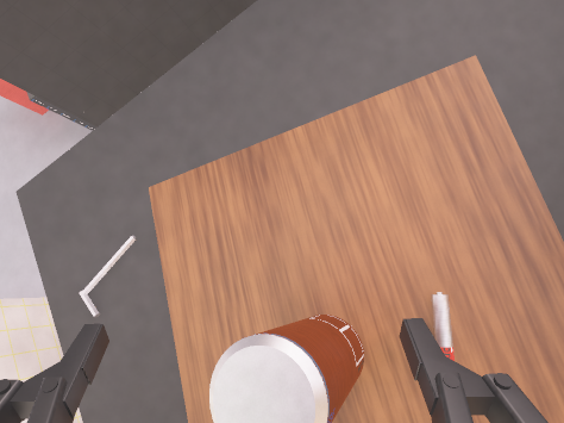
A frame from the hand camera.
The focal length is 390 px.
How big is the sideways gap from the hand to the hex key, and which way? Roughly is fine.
Left: 149 mm.

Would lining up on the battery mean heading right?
Yes.

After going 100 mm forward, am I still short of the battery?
No.

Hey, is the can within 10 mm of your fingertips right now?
No.

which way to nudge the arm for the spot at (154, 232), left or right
Left.

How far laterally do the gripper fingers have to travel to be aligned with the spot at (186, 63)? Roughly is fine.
Left: 75 mm.

